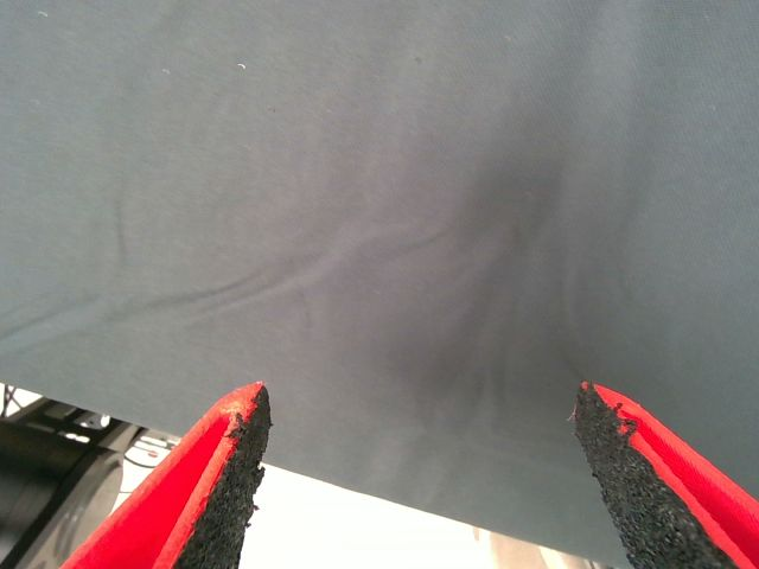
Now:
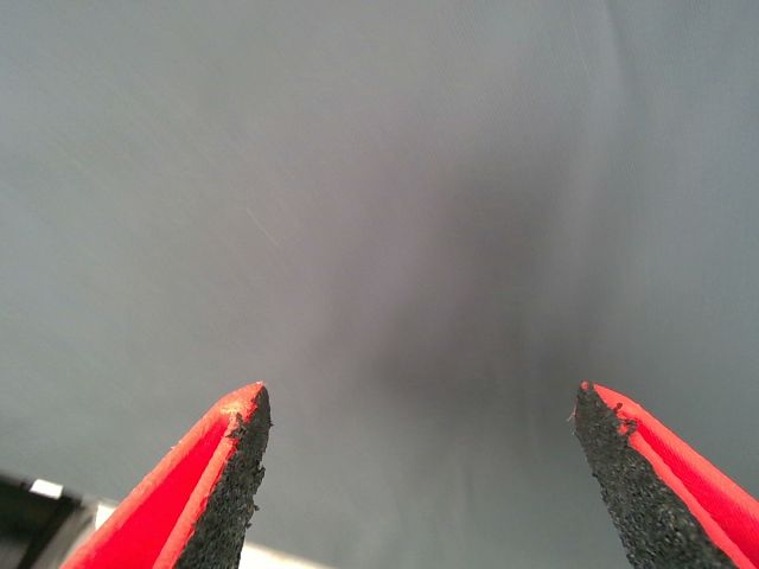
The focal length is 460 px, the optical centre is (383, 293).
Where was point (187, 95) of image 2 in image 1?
out of view
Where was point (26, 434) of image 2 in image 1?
[16, 340]
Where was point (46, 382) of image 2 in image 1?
[30, 279]
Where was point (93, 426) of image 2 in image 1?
[84, 329]
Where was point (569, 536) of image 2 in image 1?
hidden
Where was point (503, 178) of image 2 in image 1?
out of view
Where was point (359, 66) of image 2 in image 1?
out of view
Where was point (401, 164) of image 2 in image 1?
out of view
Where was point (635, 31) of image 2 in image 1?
out of view
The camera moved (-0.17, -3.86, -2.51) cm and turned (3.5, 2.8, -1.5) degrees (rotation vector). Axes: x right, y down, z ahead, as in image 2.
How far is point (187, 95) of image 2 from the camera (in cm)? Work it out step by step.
In image 1: out of view, so can't triangulate
Depth by eye ≈ 16.2 cm
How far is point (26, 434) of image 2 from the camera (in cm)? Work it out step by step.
In image 1: (16, 340)
Lens distortion: small
Without the rotation = (16, 340) rotated by (-3.5, -2.8, 1.5) degrees = (-27, 361)
Shift in y = 361 - 434 = -73 px
Pixels from centre = 361 - 293 = 68 px
Depth = (focal length · move down - pixels from centre · move ahead) / shift = (460 · (-3.86) - 68 · (-2.51)) / (-73) = (-1775.6 - (-170.68)) / (-73) = -1604.92 / (-73) = 22.0 cm
